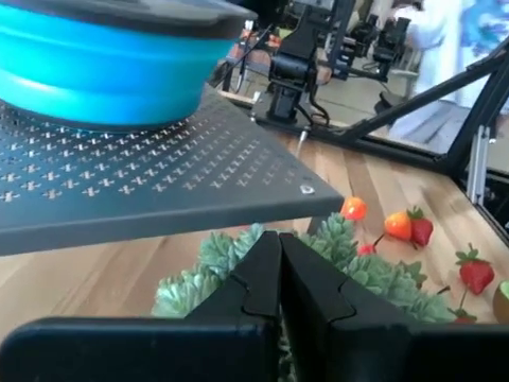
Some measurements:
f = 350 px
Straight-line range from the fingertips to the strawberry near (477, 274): 387 mm.
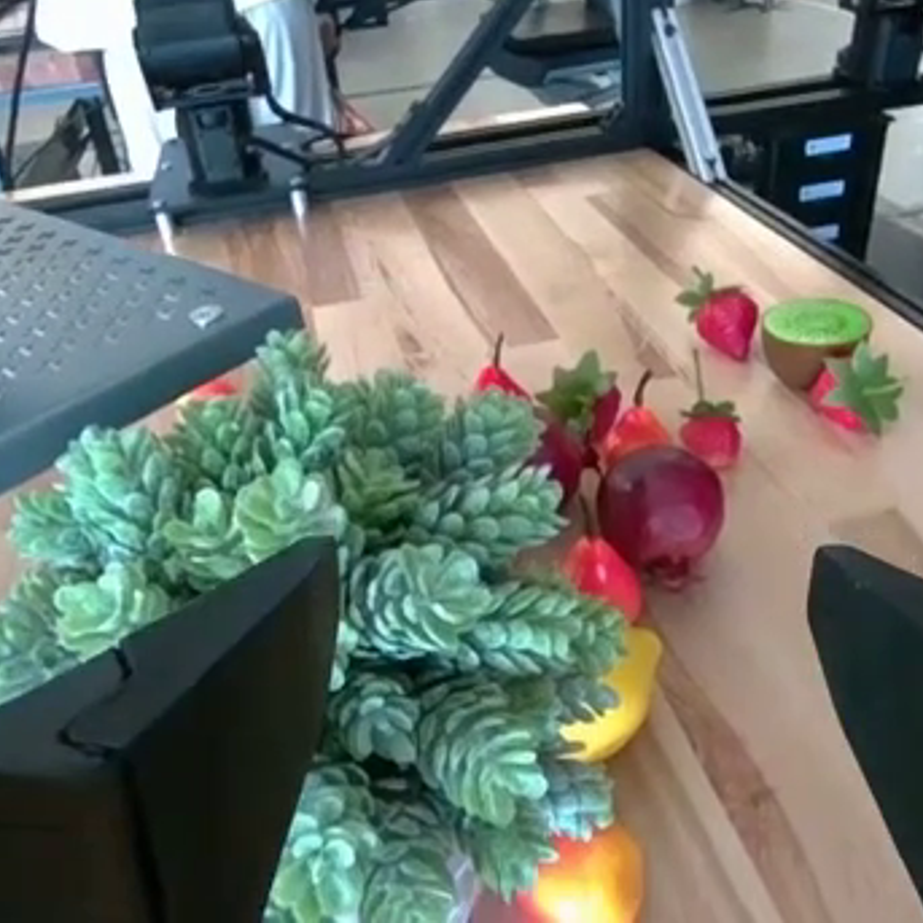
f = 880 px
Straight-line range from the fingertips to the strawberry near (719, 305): 388 mm.
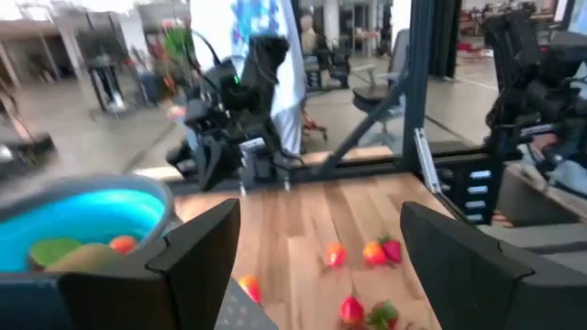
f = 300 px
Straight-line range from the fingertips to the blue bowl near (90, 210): 313 mm.
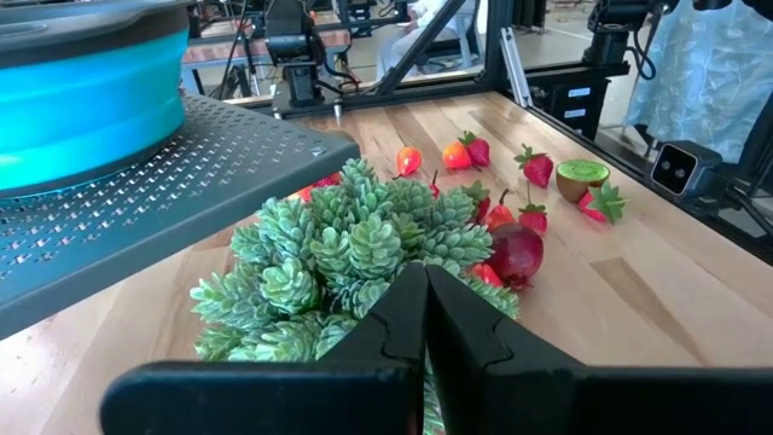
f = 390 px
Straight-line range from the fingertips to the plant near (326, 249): 68 mm.
